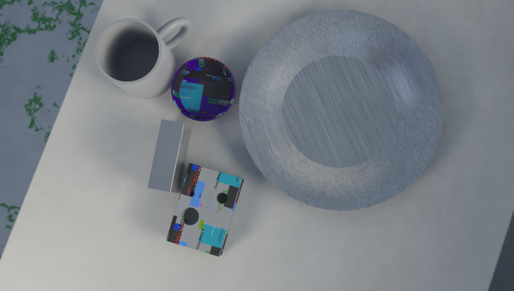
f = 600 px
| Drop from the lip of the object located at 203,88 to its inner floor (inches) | 0.7 inches |
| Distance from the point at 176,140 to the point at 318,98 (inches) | 6.7 inches |
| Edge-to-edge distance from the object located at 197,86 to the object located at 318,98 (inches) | 0.2 inches |
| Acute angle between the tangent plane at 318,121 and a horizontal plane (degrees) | 0° |
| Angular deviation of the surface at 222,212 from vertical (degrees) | 90° |
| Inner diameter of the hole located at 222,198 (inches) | 0.5 inches |
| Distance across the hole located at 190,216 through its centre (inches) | 0.8 inches |
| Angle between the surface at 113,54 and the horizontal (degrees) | 90° |
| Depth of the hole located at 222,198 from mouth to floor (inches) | 0.7 inches |
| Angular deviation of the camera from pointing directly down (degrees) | 7° |
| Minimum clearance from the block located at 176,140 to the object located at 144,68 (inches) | 1.5 inches |
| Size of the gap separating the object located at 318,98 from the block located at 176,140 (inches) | 2.3 inches |
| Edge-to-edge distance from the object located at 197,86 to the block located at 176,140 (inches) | 0.4 inches |
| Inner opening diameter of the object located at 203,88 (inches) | 2.7 inches |
